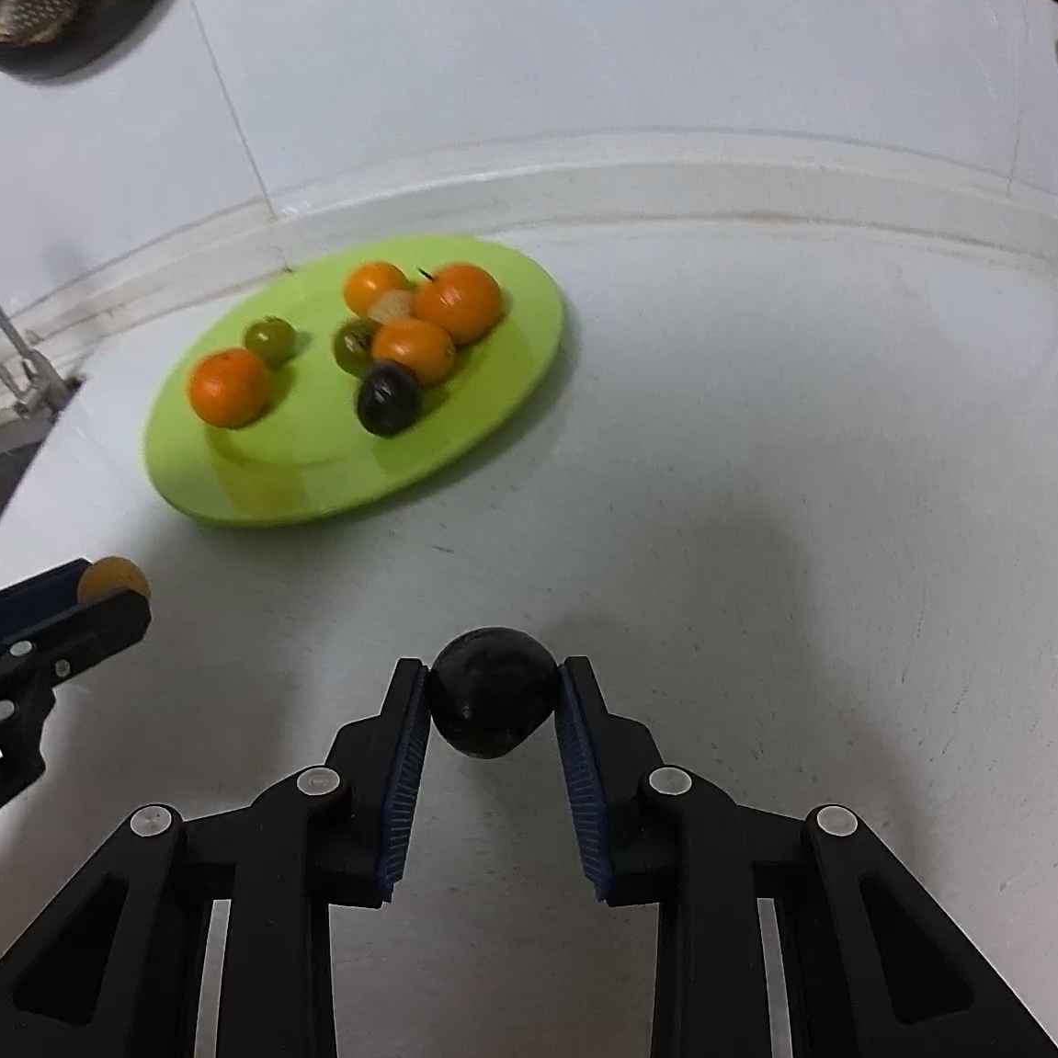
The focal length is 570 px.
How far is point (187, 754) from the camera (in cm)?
16.5
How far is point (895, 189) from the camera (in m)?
0.273
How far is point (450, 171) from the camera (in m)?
0.324
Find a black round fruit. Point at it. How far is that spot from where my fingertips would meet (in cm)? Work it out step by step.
Where the fingertips would meet: pixel (496, 679), depth ≈ 12.9 cm
Black round fruit: pixel (494, 704), depth ≈ 10.8 cm
Forward = object depth - fingertip depth = 10.8 - 12.9 = -2.1 cm
Right of the fingertips ≈ -0.1 cm
Down from the fingertips ≈ -0.1 cm
Distance = √(forward² + right² + down²) = √((-2.1)² + (-0.1)² + (-0.1)²) = 2.1 cm
